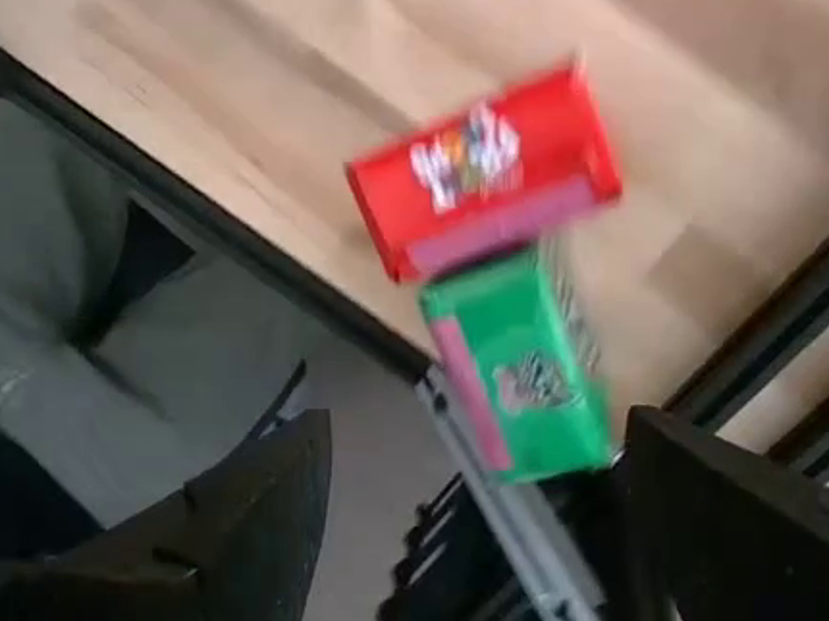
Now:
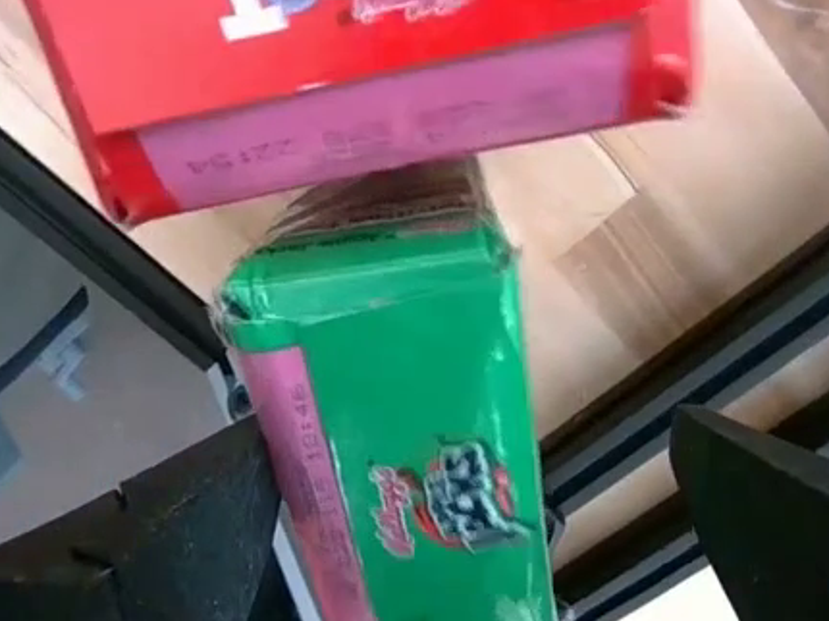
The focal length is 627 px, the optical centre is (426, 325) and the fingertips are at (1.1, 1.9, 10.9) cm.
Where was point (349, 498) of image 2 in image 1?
[486, 388]
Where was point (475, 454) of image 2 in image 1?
[540, 353]
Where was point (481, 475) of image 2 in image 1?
[546, 364]
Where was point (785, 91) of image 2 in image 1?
[781, 145]
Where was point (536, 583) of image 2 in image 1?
[593, 424]
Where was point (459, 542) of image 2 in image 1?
[542, 403]
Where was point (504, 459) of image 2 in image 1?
[556, 357]
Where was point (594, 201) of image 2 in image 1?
[657, 238]
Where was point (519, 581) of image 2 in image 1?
[581, 423]
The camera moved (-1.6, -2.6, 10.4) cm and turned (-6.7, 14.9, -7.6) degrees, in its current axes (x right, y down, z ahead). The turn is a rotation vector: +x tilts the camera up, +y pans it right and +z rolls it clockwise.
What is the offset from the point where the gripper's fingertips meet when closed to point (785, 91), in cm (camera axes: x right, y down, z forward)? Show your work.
Same point in image 1: (781, 145)
Lens distortion: small
Corrected for the turn = (781, 145) rotated by (6.7, -14.9, 7.6) degrees = (621, 122)
Shift in x = 621 − 785 = -164 px
Pixels from centre = 621 − 426 = 195 px
Depth = (focal length × move right − pixels from centre × move ahead) ÷ shift = (627 × (-1.6) − 195 × 10.4) ÷ (-164) = (-1003.2 − 2028) ÷ (-164) = -3031.2 ÷ (-164) = 18.5 cm
Right of the camera = (x − centre x) × depth ÷ focal length = (785 − 426) × 18.5 ÷ 627 = 10.6 cm
Down from the camera = (y − centre y) × depth ÷ focal length = (91 − 325) × 18.5 ÷ 627 = -6.9 cm
From the fingertips = (right, down, depth) − fingertips = (10.6, -6.9, 18.5) − (1.1, 1.9, 10.9) = (9.5, -8.8, 7.6) cm
If I closed now, would that point be between the fingertips? no
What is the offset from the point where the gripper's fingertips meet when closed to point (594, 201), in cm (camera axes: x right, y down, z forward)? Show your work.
Same point in image 1: (657, 238)
Lens distortion: small
Corrected for the turn = (657, 238) rotated by (6.7, -14.9, 7.6) degrees = (501, 189)
Shift in x = 501 − 594 = -93 px
Pixels from centre = 501 − 426 = 75 px
Depth = (focal length × move right − pixels from centre × move ahead) ÷ shift = (627 × (-1.6) − 75 × 10.4) ÷ (-93) = (-1003.2 − 780) ÷ (-93) = -1783.2 ÷ (-93) = 19.2 cm
Right of the camera = (x − centre x) × depth ÷ focal length = (594 − 426) × 19.2 ÷ 627 = 5.1 cm
Down from the camera = (y − centre y) × depth ÷ focal length = (201 − 325) × 19.2 ÷ 627 = -3.8 cm
From the fingertips = (right, down, depth) − fingertips = (5.1, -3.8, 19.2) − (1.1, 1.9, 10.9) = (4.0, -5.7, 8.3) cm
If I closed now, would that point be between the fingertips? no
